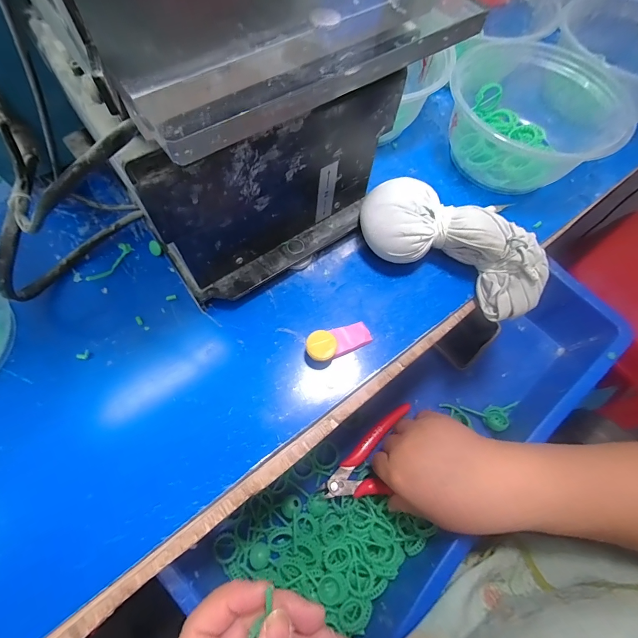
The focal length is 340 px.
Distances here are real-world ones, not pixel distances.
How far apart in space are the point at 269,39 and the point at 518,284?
21.0 cm

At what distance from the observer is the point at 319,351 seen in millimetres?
215

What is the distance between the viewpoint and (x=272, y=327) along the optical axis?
23.7 centimetres

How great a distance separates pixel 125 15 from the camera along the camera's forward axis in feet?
0.377

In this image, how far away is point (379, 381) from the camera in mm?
230

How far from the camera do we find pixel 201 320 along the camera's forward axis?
0.775 ft

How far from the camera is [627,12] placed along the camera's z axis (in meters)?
0.318

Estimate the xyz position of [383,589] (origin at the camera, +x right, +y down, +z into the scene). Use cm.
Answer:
(5.4, 22.6, 28.8)

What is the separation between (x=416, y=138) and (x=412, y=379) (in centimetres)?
24.2

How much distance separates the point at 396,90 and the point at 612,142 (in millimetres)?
175

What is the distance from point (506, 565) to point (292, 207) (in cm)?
31.0

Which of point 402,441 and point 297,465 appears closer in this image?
point 402,441

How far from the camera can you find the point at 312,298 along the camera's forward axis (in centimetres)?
24.7

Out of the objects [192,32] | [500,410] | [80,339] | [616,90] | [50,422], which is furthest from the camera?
[500,410]

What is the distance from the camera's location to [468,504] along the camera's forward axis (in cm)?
23.9

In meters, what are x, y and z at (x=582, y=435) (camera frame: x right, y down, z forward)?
(0.301, 0.132, 0.395)

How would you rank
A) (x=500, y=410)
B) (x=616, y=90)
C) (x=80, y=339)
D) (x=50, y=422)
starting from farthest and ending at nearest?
(x=500, y=410)
(x=616, y=90)
(x=80, y=339)
(x=50, y=422)

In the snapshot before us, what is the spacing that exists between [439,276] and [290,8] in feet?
0.621

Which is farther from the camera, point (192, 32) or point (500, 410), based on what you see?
point (500, 410)

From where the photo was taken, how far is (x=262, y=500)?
30.9 centimetres

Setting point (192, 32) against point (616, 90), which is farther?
point (616, 90)

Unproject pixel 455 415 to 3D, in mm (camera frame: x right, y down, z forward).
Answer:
(143, 101, 359)

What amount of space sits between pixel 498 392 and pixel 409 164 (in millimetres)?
258
